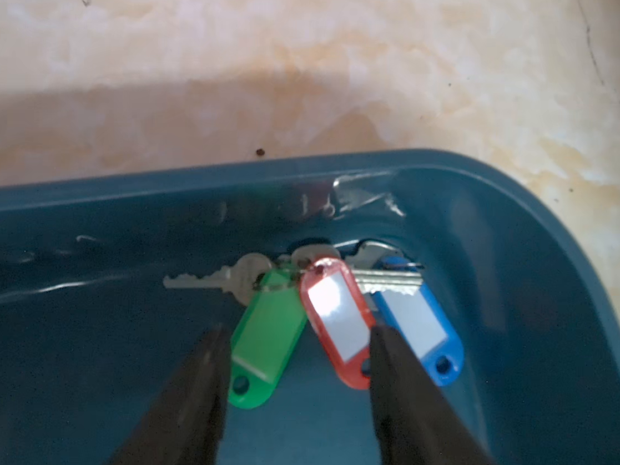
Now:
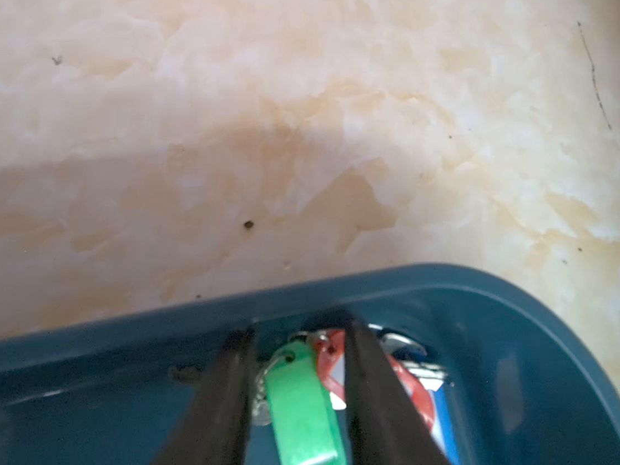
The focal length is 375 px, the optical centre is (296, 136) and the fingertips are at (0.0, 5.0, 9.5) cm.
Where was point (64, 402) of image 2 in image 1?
[87, 292]
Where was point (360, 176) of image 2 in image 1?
[364, 115]
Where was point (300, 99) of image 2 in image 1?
[308, 45]
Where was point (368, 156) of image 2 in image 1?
[372, 98]
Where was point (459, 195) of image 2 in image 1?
[458, 136]
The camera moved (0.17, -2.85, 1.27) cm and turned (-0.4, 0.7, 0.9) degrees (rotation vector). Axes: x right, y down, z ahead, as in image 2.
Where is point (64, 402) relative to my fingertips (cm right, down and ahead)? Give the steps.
Same point in image 1: (87, 292)
Lens distortion: small
With the camera's turn undone = (87, 292) rotated by (0.4, -0.7, -0.9) degrees = (84, 293)
Shift in y = 293 − 402 = -109 px
Pixels from centre = 293 − 136 = 157 px
Depth = (focal length × move down − pixels from centre × move ahead) / shift = (375 × (-2.85) − 157 × 1.27) / (-109) = (-1068.75 − 199.39) / (-109) = -1268.14 / (-109) = 11.6 cm
Right of the camera ≈ -7.2 cm
Down from the camera ≈ 7.7 cm
From the fingertips = (right, down, depth) − fingertips = (-7.2, 7.7, 11.6) − (0.0, 5.0, 9.5) = (-7.2, 2.7, 2.1) cm
Would the fingertips close on that exact spot? no
